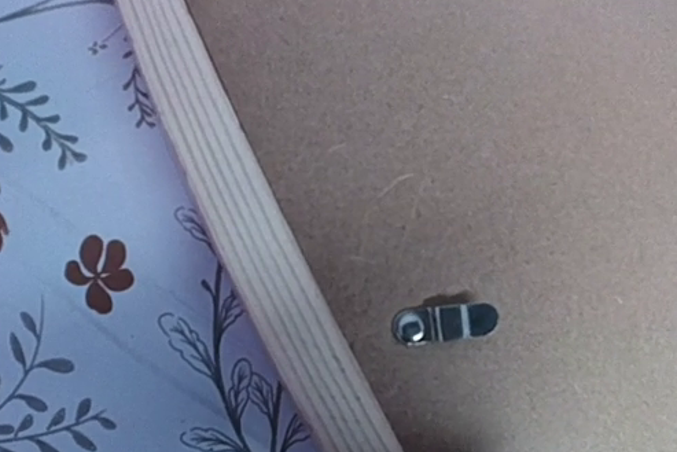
length (the metal clip seen at (445, 323)) (inches) = 1
the metal clip seen at (445, 323) distance to camera (inches) = 4
